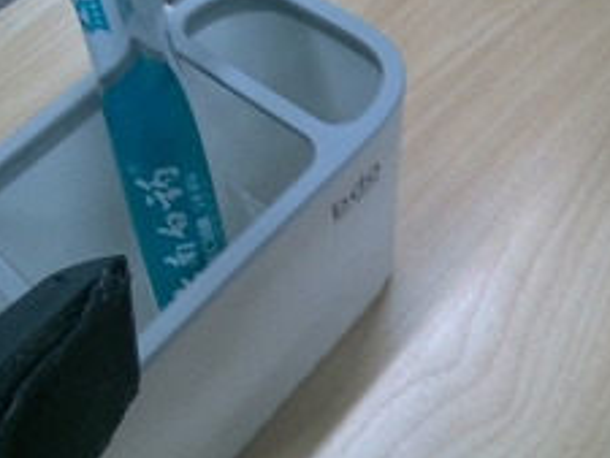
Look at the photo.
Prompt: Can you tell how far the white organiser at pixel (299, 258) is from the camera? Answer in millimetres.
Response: 157mm

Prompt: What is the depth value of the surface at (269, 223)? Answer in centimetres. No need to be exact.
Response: 14cm

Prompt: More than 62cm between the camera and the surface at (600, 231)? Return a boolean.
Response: false

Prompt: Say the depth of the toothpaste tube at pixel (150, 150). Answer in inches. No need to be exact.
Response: 6in

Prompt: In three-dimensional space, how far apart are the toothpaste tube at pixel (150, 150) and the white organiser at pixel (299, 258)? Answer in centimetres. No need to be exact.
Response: 5cm

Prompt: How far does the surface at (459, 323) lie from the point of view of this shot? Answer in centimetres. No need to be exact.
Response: 24cm

